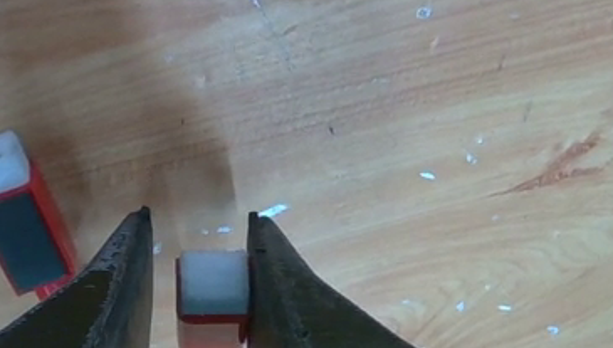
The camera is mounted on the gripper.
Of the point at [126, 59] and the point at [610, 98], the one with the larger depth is the point at [610, 98].
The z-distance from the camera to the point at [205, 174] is 154 millimetres.
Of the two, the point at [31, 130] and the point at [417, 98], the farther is the point at [417, 98].
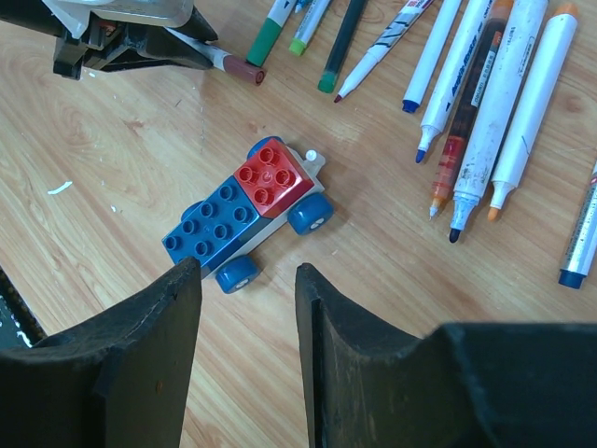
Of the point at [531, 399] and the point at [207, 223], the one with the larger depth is the point at [207, 223].
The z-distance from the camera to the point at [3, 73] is 389 millimetres.
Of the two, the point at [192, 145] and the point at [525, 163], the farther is the point at [192, 145].
